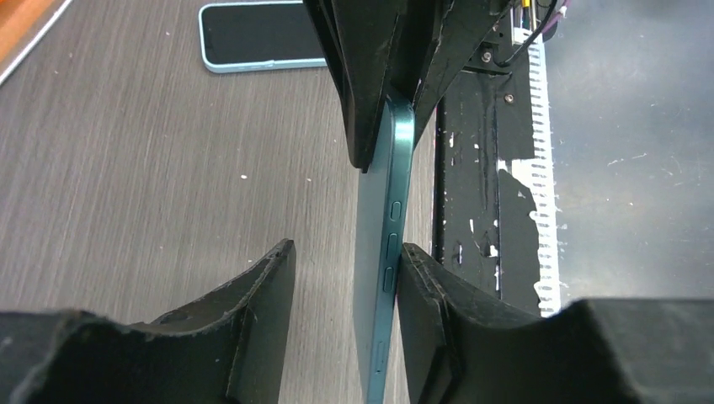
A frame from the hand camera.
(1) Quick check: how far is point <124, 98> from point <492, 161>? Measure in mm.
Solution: 381
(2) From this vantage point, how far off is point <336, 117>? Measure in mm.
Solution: 380
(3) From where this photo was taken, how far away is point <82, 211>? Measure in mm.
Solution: 319
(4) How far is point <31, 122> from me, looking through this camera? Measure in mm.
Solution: 330
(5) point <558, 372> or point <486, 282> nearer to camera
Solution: point <558, 372>
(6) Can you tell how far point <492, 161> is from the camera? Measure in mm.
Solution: 396
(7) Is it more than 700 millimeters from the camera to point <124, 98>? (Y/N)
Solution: N
